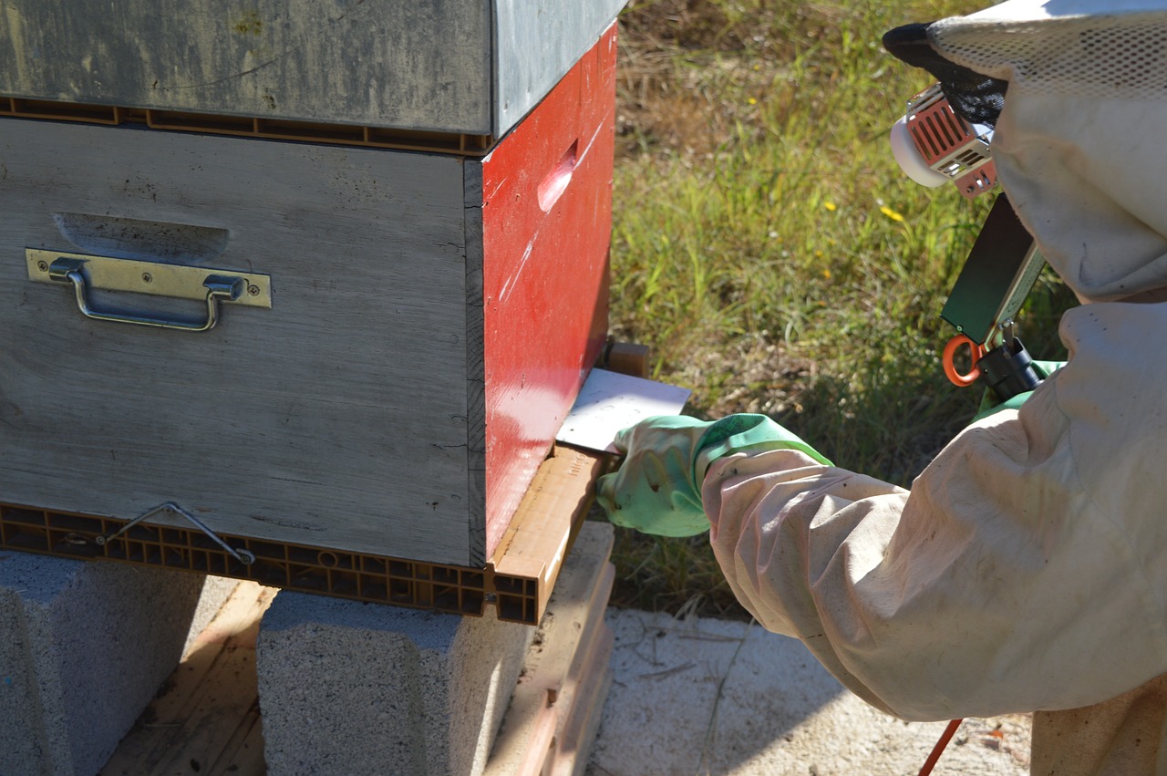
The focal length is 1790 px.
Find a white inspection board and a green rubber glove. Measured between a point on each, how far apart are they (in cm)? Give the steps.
White inspection board: pixel (616, 408), depth: about 149.8 cm
Green rubber glove: pixel (680, 468), depth: about 138.2 cm
Offset in the image plane: about 6.6 cm
Depth offset = 149.8 - 138.2 = 11.6 cm
Straight-line distance = sqrt(offset in the image plane^2 + depth offset^2) = sqrt(6.6^2 + 11.6^2) = 13.3 cm
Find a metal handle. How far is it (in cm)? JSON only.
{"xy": [211, 284], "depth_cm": 119.4}
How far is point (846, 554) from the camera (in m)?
1.15
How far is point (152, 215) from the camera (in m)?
1.19
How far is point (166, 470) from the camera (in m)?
1.27
